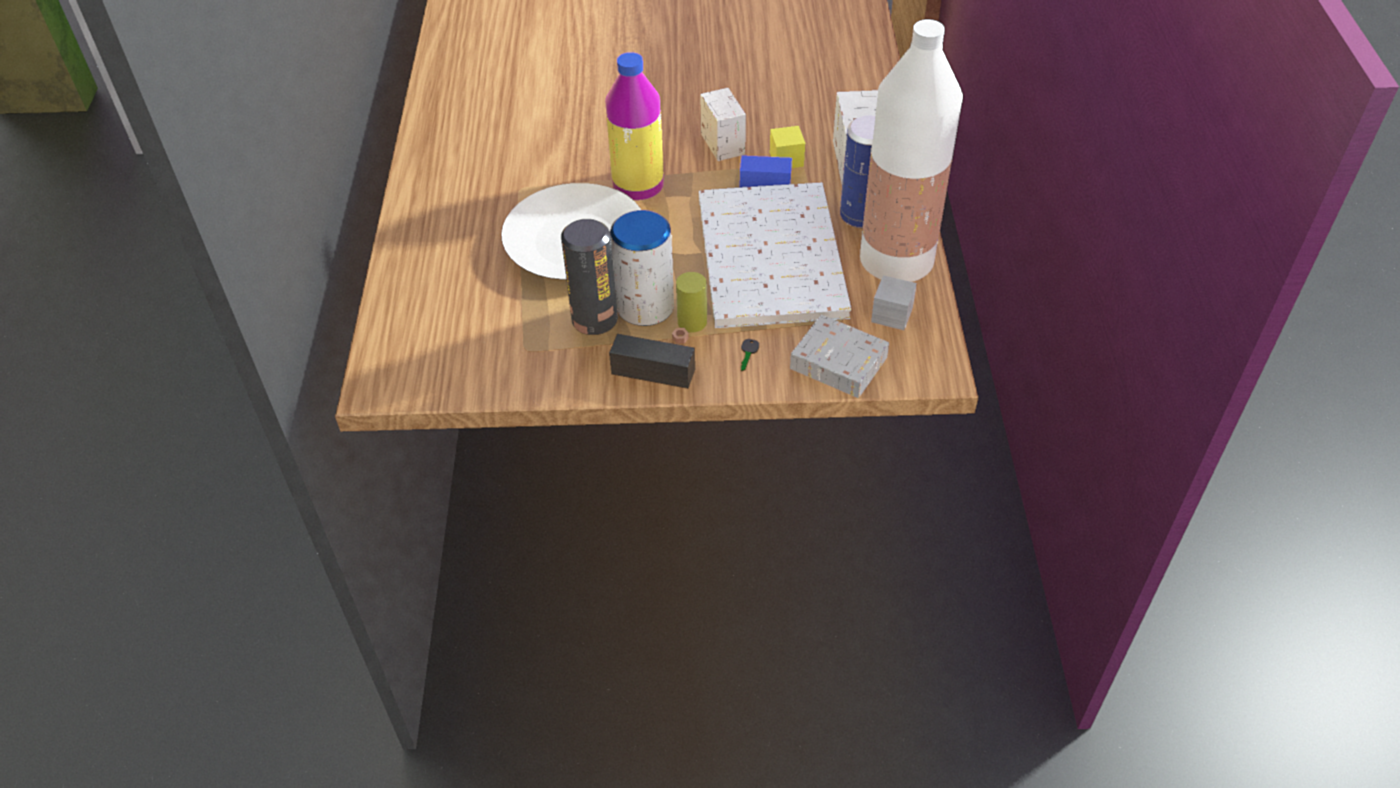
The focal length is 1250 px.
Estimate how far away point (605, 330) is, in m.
1.40
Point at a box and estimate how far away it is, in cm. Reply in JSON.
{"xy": [839, 356], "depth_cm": 134.9}
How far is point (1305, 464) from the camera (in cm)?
225.3
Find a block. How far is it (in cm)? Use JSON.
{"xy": [652, 361], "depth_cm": 133.6}
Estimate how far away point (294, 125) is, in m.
1.41
